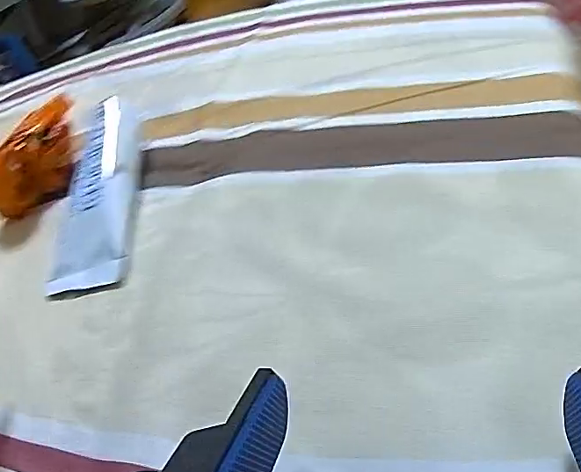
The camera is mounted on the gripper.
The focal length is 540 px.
Query: Is pixel <173, 373> more in the foreground than pixel <332, 458>? Answer yes or no.
Result: no
Query: From where this photo was taken, how far away is pixel <522, 280>?
Result: about 153 mm
Query: Along the viewing direction, how far away is pixel <163, 372>?
Result: about 169 mm
Query: checking depth order, pixel <67, 55> or pixel <312, 238> nearer the camera?
Result: pixel <312, 238>
Query: So how far is pixel <248, 335> from pixel <173, 373>?
Result: about 28 mm
Query: What is the depth value of pixel <248, 335>?
Result: about 170 mm
